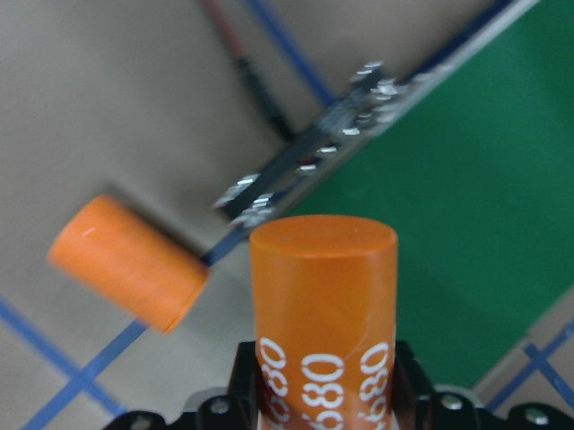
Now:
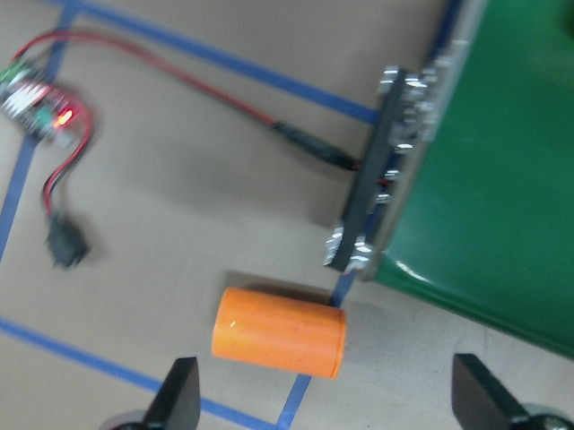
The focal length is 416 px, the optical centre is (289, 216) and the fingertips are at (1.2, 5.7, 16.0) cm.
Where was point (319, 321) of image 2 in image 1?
[181, 269]
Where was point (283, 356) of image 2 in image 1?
[125, 290]
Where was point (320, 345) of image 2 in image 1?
[169, 293]
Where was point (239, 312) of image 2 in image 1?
[101, 224]
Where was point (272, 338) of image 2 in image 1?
[122, 266]
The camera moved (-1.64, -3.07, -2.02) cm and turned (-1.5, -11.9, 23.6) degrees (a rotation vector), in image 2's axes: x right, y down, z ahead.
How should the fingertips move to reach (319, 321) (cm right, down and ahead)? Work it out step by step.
In image 1: (181, 269)
Lens distortion: small
Corrected for the turn = (181, 269) rotated by (1.5, 11.9, -23.6) degrees = (294, 277)
Disparity in y = 277 - 321 = -44 px
Pixels from centre = 277 - 216 = 61 px
Depth = (focal length * move down - pixels from centre * move ahead) / disparity = (416 * (-3.07) - 61 * (-2.02)) / (-44) = (-1277.12 - (-123.22)) / (-44) = -1153.9 / (-44) = 26.2 cm
Right of the camera = (x - centre x) * depth / focal length = (319 - 289) * 26.2 / 416 = 1.9 cm
Down from the camera = (y - centre y) * depth / focal length = (321 - 216) * 26.2 / 416 = 6.6 cm
From the fingertips = (right, down, depth) - fingertips = (1.9, 6.6, 26.2) - (1.2, 5.7, 16.0) = (0.7, 0.9, 10.2) cm
Would closing now pinch that exact spot? no
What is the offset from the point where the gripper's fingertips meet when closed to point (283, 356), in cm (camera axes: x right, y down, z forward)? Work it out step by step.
In image 1: (125, 290)
Lens distortion: small
Corrected for the turn = (125, 290) rotated by (1.5, 11.9, -23.6) degrees = (255, 315)
Disparity in y = 315 - 356 = -41 px
Pixels from centre = 315 - 216 = 99 px
Depth = (focal length * move down - pixels from centre * move ahead) / disparity = (416 * (-3.07) - 99 * (-2.02)) / (-41) = (-1277.12 - (-199.98)) / (-41) = -1077.14 / (-41) = 26.3 cm
Right of the camera = (x - centre x) * depth / focal length = (283 - 289) * 26.3 / 416 = -0.4 cm
Down from the camera = (y - centre y) * depth / focal length = (356 - 216) * 26.3 / 416 = 8.9 cm
From the fingertips = (right, down, depth) - fingertips = (-0.4, 8.9, 26.3) - (1.2, 5.7, 16.0) = (-1.6, 3.2, 10.3) cm
Would closing now pinch that exact spot? no
